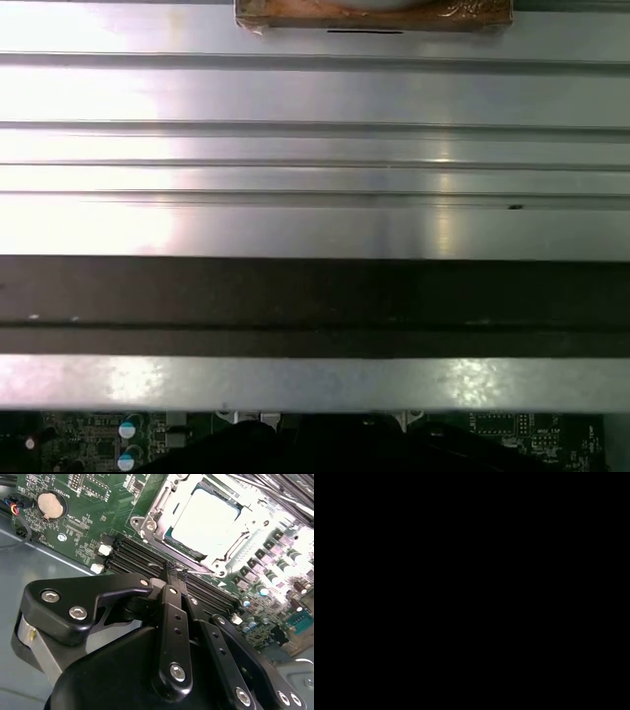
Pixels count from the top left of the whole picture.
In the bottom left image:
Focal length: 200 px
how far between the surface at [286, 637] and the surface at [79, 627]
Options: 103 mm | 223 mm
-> 223 mm
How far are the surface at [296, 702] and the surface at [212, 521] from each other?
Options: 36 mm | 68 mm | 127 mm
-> 127 mm
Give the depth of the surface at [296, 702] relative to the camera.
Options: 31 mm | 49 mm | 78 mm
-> 78 mm
